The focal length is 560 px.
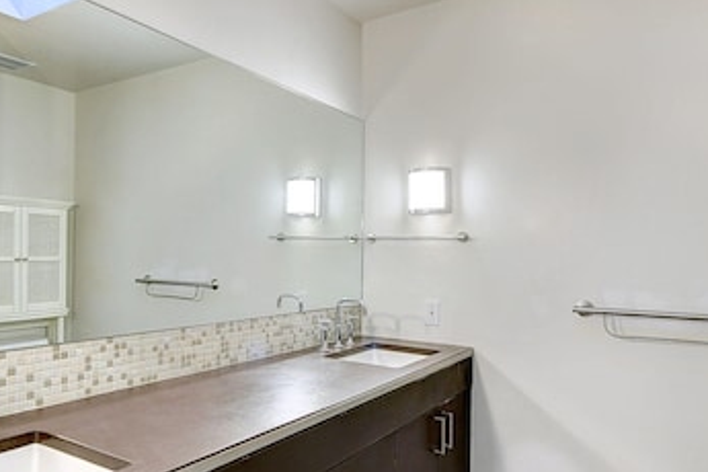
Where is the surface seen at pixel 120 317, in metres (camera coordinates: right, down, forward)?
(-0.74, 0.26, 1.73)

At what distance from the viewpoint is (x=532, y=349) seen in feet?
7.79

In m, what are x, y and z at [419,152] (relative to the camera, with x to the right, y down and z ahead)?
(0.31, -0.38, 2.73)

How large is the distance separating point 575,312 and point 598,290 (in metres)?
0.12

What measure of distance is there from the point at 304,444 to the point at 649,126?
5.78ft

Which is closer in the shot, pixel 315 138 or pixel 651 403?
pixel 651 403

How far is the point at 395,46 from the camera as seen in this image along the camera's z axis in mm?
2849

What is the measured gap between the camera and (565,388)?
228cm

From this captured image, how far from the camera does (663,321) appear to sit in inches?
83.1

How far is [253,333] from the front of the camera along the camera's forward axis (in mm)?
2255

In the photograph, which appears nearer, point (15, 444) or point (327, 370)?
point (15, 444)

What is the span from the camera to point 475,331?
2521 millimetres

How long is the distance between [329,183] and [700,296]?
1.60 meters

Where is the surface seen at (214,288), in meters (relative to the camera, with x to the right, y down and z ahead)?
(-0.53, 0.20, 2.08)

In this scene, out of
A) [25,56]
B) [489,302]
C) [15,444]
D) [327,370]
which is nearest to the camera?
[15,444]

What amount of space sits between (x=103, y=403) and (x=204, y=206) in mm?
822

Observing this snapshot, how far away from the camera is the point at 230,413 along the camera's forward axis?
1.44m

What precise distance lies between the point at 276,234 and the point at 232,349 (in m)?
0.57

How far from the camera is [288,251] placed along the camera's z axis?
249 cm

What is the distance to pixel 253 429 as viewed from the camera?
1.29 m

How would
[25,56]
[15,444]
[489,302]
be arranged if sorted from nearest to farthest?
[15,444] < [25,56] < [489,302]

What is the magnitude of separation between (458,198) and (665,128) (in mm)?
846
